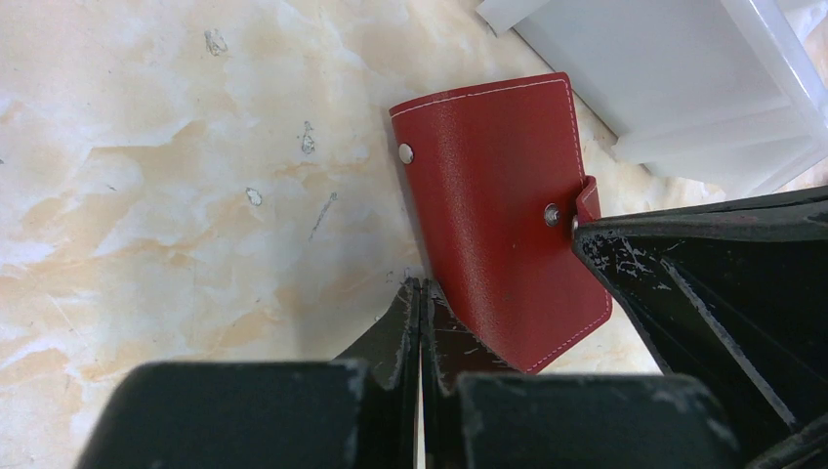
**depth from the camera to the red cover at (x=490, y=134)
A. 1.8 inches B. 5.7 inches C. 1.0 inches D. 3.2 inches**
B

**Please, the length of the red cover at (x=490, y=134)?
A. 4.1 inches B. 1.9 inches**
A

